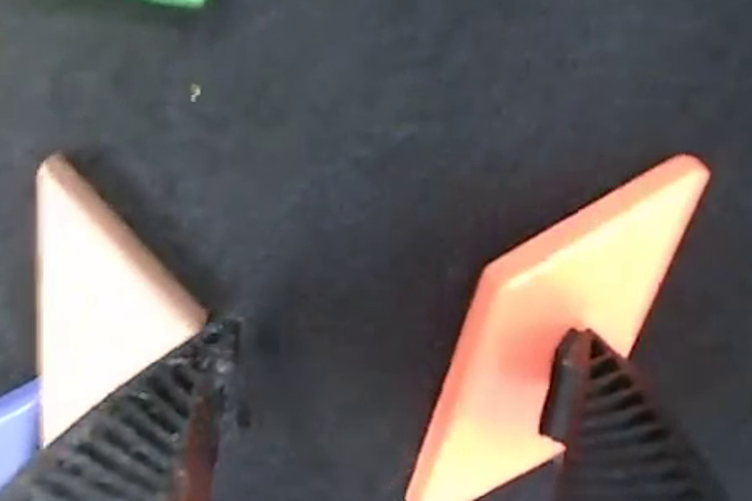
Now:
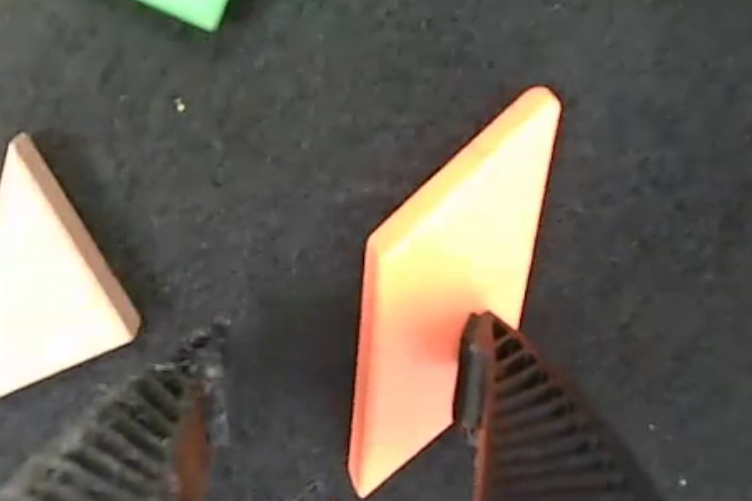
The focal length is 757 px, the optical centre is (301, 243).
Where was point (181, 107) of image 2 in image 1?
[196, 93]
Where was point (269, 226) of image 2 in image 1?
[313, 193]
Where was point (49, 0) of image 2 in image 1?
[50, 24]
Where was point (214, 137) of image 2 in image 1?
[237, 117]
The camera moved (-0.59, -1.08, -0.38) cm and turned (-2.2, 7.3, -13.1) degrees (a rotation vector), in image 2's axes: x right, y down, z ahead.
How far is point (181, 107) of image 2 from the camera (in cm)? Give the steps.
In image 1: (196, 93)
Lens distortion: small
With the camera's turn undone = (196, 93) rotated by (2.2, -7.3, 13.1) degrees = (137, 27)
Shift in y = 27 − 107 = -80 px
Pixels from centre = 27 − 243 = -216 px
Depth = (focal length × move down − pixels from centre × move ahead) ÷ shift = (757 × (-1.08) − (-216) × (-0.38)) ÷ (-80) = (-817.56 − 82.08) ÷ (-80) = -899.64 ÷ (-80) = 11.2 cm
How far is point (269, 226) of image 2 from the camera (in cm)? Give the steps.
In image 1: (313, 193)
Lens distortion: small
With the camera's turn undone = (313, 193) rotated by (2.2, -7.3, 13.1) degrees = (231, 157)
Shift in y = 157 − 226 = -69 px
Pixels from centre = 157 − 243 = -86 px
Depth = (focal length × move down − pixels from centre × move ahead) ÷ shift = (757 × (-1.08) − (-86) × (-0.38)) ÷ (-69) = (-817.56 − 32.68) ÷ (-69) = -850.24 ÷ (-69) = 12.3 cm
